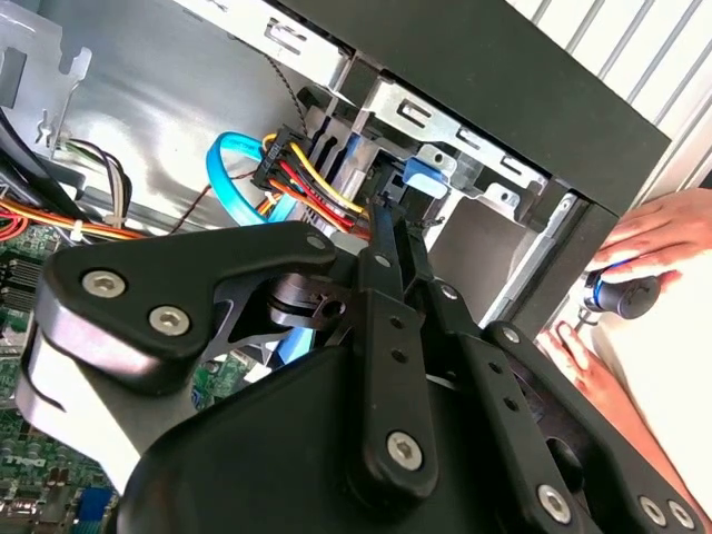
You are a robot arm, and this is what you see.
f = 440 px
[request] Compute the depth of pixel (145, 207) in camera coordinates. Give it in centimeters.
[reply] 29.7 cm
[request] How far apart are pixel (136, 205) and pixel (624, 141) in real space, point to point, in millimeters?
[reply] 281 mm
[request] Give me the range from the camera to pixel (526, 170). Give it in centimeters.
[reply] 16.7 cm
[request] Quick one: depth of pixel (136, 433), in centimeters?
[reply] 6.3 cm
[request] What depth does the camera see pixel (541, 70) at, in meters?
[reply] 0.147 m
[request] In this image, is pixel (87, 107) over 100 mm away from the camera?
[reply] yes
